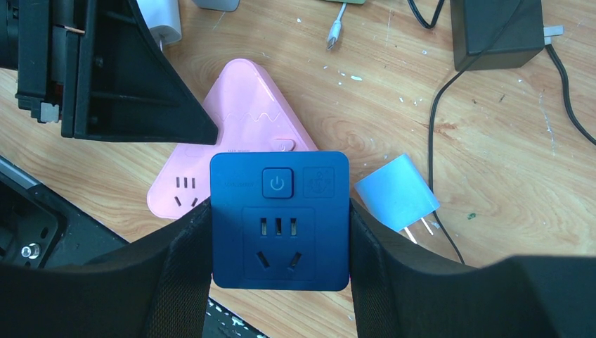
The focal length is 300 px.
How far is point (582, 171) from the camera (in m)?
0.204
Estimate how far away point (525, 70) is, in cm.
21.5
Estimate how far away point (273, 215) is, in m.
0.123
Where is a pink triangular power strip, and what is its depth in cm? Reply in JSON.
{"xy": [244, 105], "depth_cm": 20.6}
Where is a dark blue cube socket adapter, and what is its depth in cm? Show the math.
Pixel: (280, 191)
Endpoints: (279, 152), (279, 289)
Size in pixels = 289 - 152 = 137 px
Physical size ~ 5.6 cm
Depth = focal length * physical size / size in pixels = 300 * 5.6 / 137 = 12.3 cm
